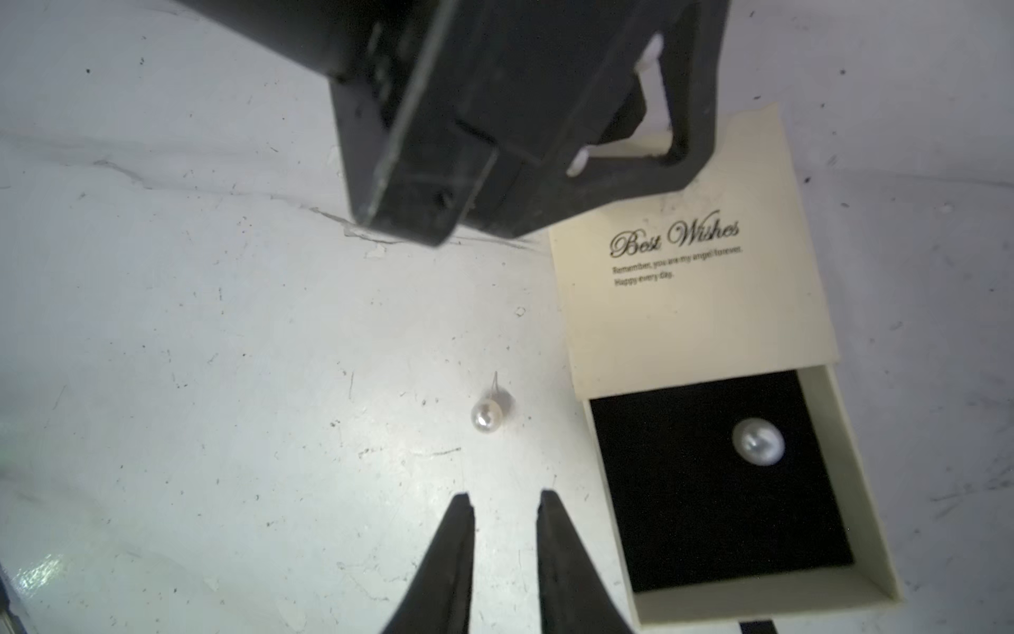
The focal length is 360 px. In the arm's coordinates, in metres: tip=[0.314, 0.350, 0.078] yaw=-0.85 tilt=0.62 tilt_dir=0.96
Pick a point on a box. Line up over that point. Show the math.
Box: pixel (702, 346)
Going straight down, the gripper lands at: (525, 456)
Offset right in the picture ≈ 0.060 m
Offset up in the picture ≈ 0.042 m
Picture right, in the arm's axes = (cos(yaw), sin(yaw)) = (cos(-0.85), sin(-0.85)) = (0.660, -0.751)
Picture up, in the arm's axes = (-sin(yaw), cos(yaw)) = (0.751, 0.660)
Move = offset right * picture right + offset up * picture up = 0.060 * (0.660, -0.751) + 0.042 * (0.751, 0.660) = (0.071, -0.017) m
Goal = tip + move = (0.314, 0.350) + (0.071, -0.017) = (0.385, 0.333) m
Length of the move = sqrt(0.071^2 + (-0.017)^2) = 0.073 m
Lined up before moving (within 0.02 m)? 0.073 >= 0.02, so no
